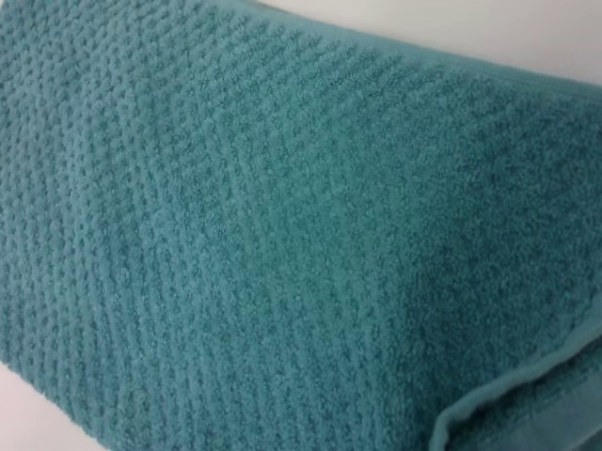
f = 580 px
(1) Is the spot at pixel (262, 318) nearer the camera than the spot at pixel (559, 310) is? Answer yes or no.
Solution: no
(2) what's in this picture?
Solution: A teal towel fills most of the frame, lying on a white surface with one corner folded over at the lower right.
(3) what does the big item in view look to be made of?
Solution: Terry cloth, probably cotton
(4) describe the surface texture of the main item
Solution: It has rows of small raised bumps in a waffle-like pattern.
